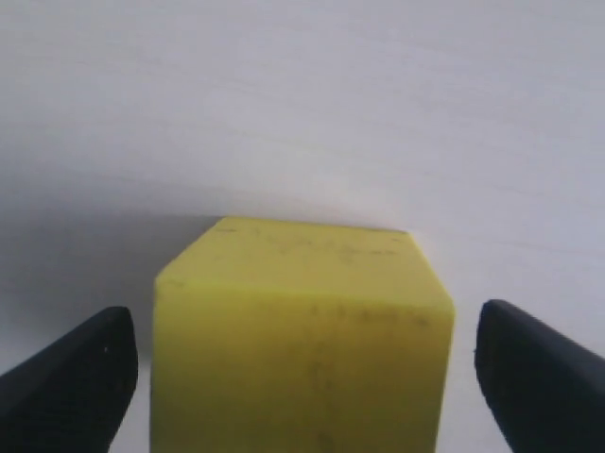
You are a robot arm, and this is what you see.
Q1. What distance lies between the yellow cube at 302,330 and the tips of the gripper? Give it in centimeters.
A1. roughly 2.5cm

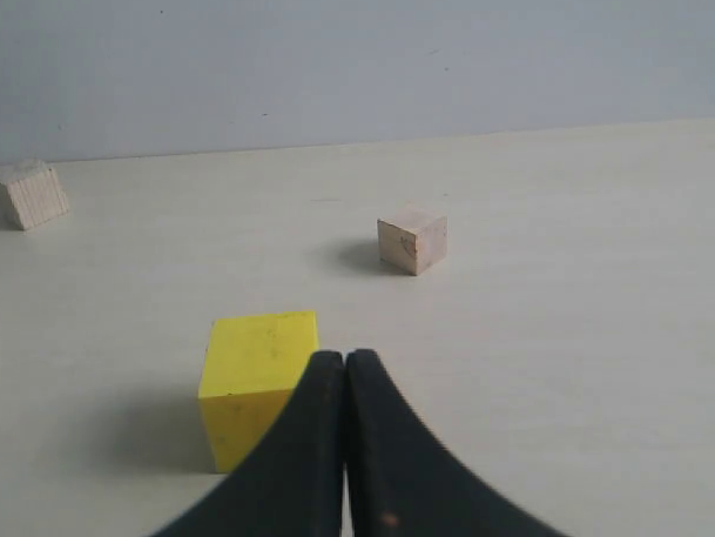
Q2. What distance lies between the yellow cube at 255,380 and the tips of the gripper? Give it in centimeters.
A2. roughly 18.4cm

